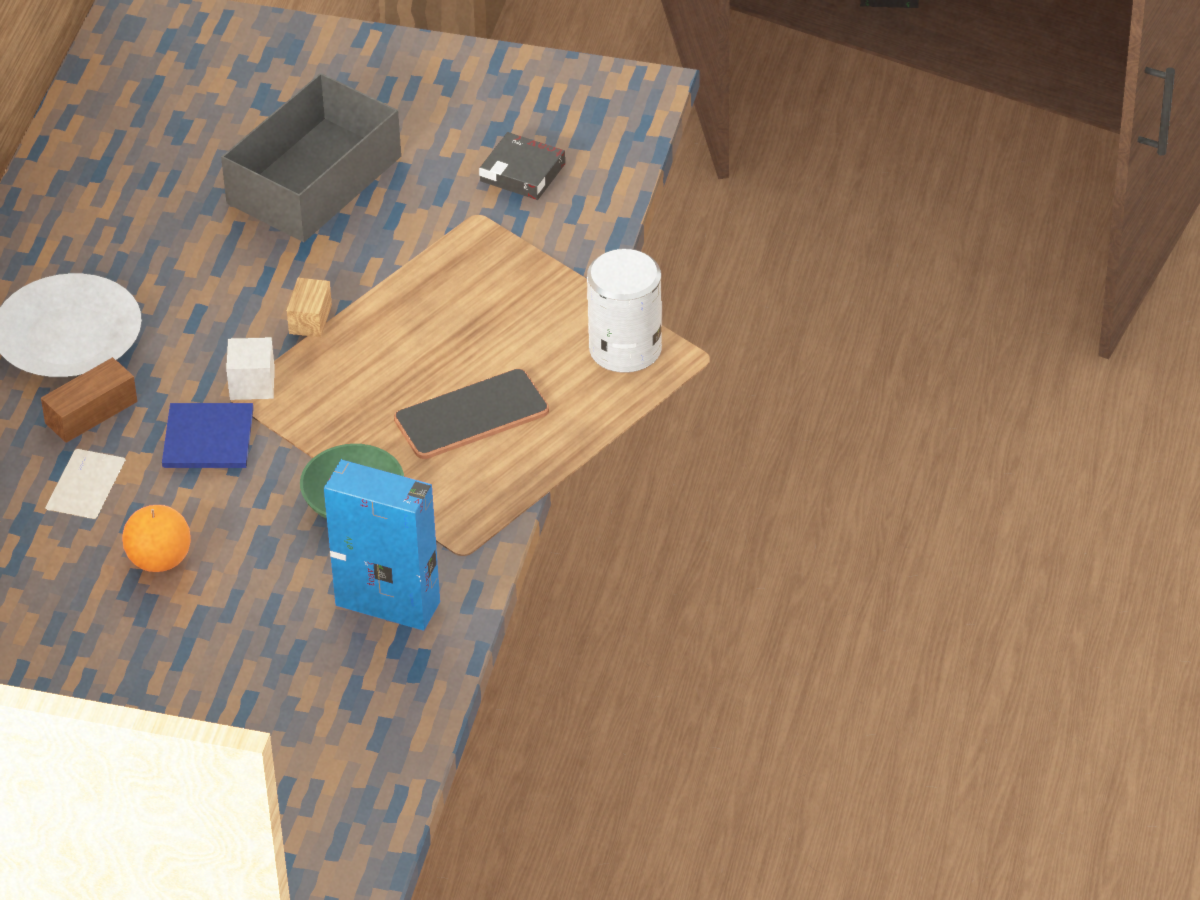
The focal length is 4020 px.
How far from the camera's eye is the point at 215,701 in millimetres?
3796

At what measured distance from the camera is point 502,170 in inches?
168.47

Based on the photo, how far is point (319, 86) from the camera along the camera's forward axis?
433.3cm

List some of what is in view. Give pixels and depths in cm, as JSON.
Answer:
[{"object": "box", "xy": [382, 544], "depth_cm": 378.4}, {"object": "plate", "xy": [67, 324], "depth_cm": 415.2}]

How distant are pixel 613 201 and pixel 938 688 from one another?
2.453 ft

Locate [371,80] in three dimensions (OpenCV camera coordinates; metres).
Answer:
(-0.251, -0.406, 4.418)

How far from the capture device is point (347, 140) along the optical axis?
4345mm

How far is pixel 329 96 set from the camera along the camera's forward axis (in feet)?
14.238

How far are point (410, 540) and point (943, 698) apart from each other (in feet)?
3.439

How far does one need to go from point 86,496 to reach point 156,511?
0.416 feet

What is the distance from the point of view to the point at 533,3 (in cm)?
550.4

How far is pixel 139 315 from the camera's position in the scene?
4.136 m

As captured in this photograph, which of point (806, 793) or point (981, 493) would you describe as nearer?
point (806, 793)

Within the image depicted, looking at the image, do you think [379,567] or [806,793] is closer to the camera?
[379,567]

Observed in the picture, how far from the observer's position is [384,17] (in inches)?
211.62

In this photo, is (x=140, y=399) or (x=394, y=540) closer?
(x=394, y=540)

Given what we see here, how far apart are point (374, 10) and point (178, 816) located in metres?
2.561

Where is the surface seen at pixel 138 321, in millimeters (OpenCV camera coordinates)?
(-474, -132, 4130)
